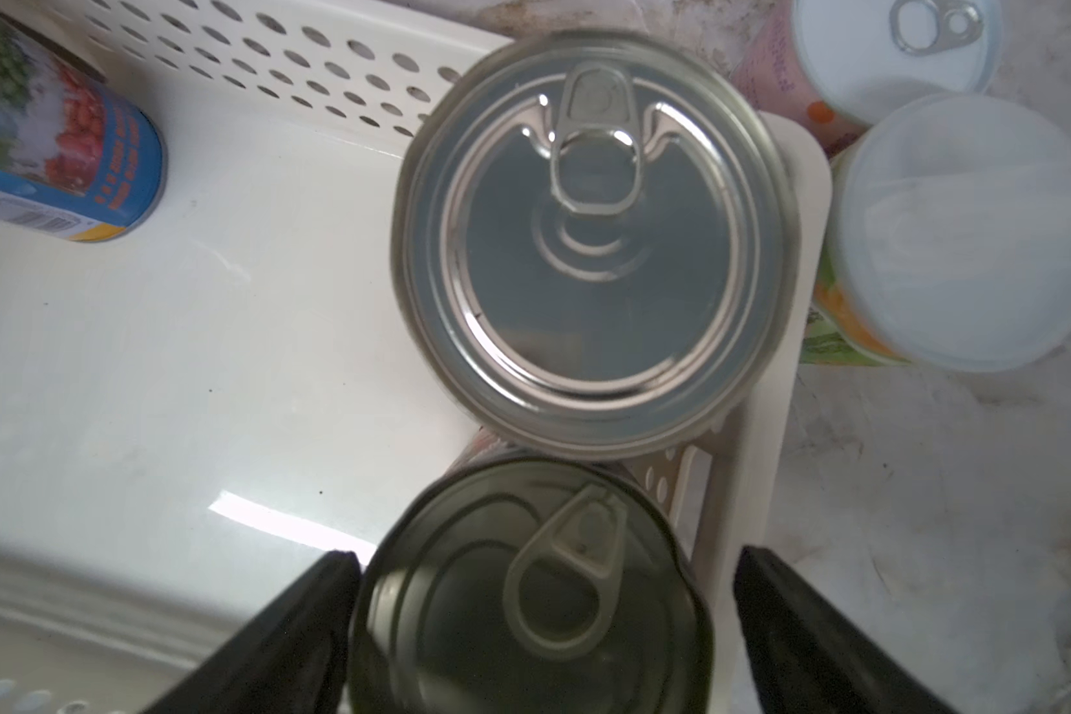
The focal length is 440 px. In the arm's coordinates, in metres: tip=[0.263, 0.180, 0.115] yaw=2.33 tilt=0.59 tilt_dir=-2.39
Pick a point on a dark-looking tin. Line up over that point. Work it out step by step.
Dark-looking tin: at (530, 596)
Spot straight below the gripper: (554, 572)
Offset right in the image: about -0.005 m
Offset up in the image: about -0.002 m
Image right, in the arm's axes = (cos(yaw), sin(yaw)) = (cos(2.33), sin(2.33)) = (-0.688, 0.725)
Image up, in the arm's axes = (-sin(yaw), cos(yaw)) = (-0.725, -0.688)
Move = offset right * image right + offset up * image up = -0.005 * (-0.688, 0.725) + (-0.002) * (-0.725, -0.688) = (0.005, -0.002) m
Target = tip + move = (0.263, 0.180) + (0.005, -0.002) = (0.268, 0.178) m
Length of the move = sqrt(0.005^2 + (-0.002)^2) = 0.005 m
Lined up to begin with (within 0.02 m)? 0.005 < 0.02, so yes
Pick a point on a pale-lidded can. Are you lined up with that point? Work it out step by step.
Pale-lidded can: at (960, 226)
Spot straight below the gripper: (554, 572)
Offset right in the image: about 0.113 m
Offset up in the image: about 0.079 m
Image right, in the arm's axes = (cos(yaw), sin(yaw)) = (cos(2.33), sin(2.33)) = (-0.688, 0.725)
Image up, in the arm's axes = (-sin(yaw), cos(yaw)) = (-0.725, -0.688)
Move = offset right * image right + offset up * image up = 0.113 * (-0.688, 0.725) + 0.079 * (-0.725, -0.688) = (-0.135, 0.028) m
Target = tip + move = (0.263, 0.180) + (-0.135, 0.028) = (0.128, 0.208) m
Length of the move = sqrt((-0.135)^2 + 0.028^2) = 0.138 m
Lined up (within 0.02 m)? 0.138 >= 0.02, so no
